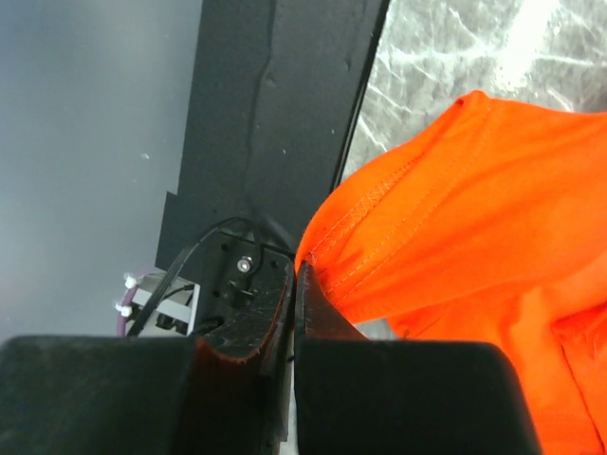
Point (340, 376) appears at a camera distance of thirty-two millimetres.
The distance between the lens and point (501, 31) is two hundred fifteen millimetres.
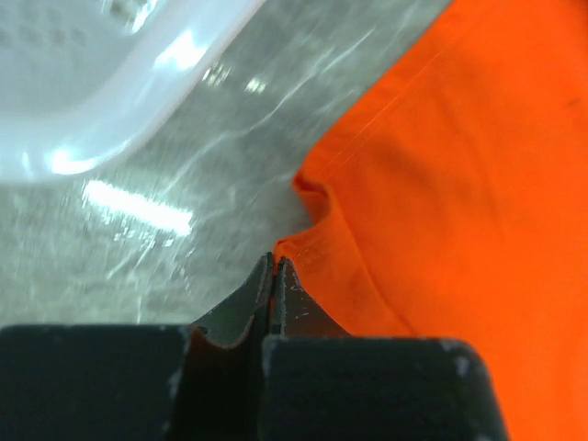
Point (232, 21) appears at a camera distance of one hundred sixty-five millimetres.
The distance between the lens and point (100, 311) is one hundred ninety-seven millimetres.
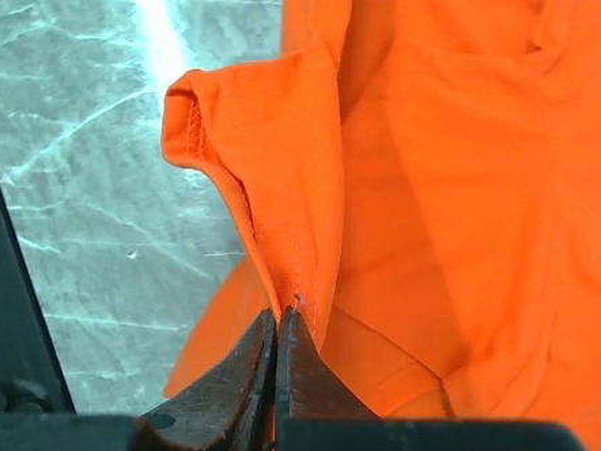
Point (375, 359) appears at a camera distance of three hundred fourteen millimetres.
The distance between the lens and point (84, 64) is three hundred forty-four millimetres.
